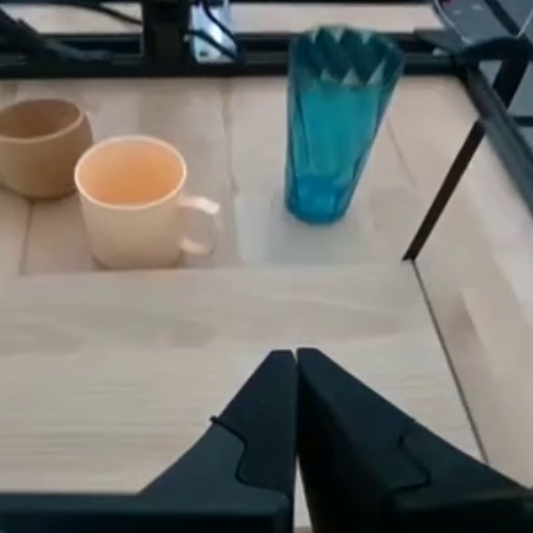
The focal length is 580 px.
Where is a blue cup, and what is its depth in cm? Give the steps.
Location: (346, 63)
Edges: (341, 217), (347, 30)
Size in pixels = √((347 - 341)² + (217 - 30)²) = 187 px
Physical size ≈ 16.1 cm
Depth = focal length × physical size / size in pixels = 580 × 16.1 / 187 = 49.9 cm
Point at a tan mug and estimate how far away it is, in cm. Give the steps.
Location: (13, 147)
Edges: (2, 107), (17, 194)
Size in pixels = √((17 - 2)² + (194 - 107)²) = 88 px
Physical size ≈ 8.1 cm
Depth = focal length × physical size / size in pixels = 580 × 8.1 / 88 = 53.4 cm
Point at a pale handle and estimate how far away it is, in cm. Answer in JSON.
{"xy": [204, 205], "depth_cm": 44.3}
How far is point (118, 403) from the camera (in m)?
0.37
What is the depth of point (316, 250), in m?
0.52
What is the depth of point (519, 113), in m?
2.12
